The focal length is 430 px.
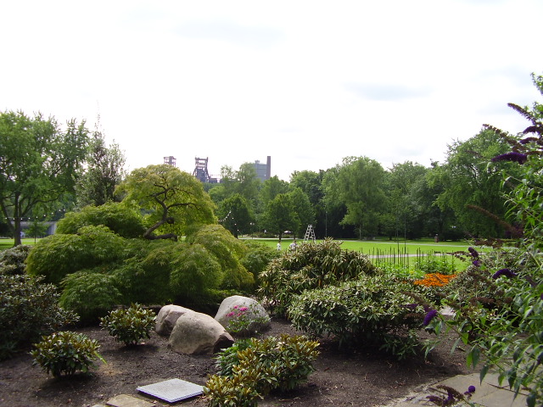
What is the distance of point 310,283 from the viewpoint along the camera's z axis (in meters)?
7.28

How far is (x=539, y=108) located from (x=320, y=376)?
3588 millimetres

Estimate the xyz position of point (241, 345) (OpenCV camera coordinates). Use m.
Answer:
(-0.35, 1.66, 5.04)

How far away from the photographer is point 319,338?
6.27 meters

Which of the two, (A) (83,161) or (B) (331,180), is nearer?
(A) (83,161)

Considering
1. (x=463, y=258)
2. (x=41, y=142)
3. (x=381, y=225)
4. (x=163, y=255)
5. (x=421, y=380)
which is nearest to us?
(x=463, y=258)

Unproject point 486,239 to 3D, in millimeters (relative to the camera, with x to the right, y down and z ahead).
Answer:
(1513, 254, 3025)

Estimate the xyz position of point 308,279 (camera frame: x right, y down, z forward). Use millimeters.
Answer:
(631, 1298, 7352)

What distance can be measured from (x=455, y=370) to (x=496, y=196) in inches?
1398

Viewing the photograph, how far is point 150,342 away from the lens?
246 inches

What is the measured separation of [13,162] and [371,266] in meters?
27.7

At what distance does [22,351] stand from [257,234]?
49954 millimetres

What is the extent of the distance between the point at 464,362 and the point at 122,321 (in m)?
4.48

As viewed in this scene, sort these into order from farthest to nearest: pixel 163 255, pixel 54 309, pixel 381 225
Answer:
1. pixel 381 225
2. pixel 163 255
3. pixel 54 309

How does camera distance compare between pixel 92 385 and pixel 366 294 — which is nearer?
pixel 92 385

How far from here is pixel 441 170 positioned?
134 ft

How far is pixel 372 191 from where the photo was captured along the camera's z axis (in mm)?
53000

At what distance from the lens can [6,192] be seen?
28422mm

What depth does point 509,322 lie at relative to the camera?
2186 mm

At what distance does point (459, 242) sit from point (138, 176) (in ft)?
147

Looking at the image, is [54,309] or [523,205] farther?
[54,309]

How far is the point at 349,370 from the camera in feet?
16.5

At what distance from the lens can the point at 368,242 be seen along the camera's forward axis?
1727 inches
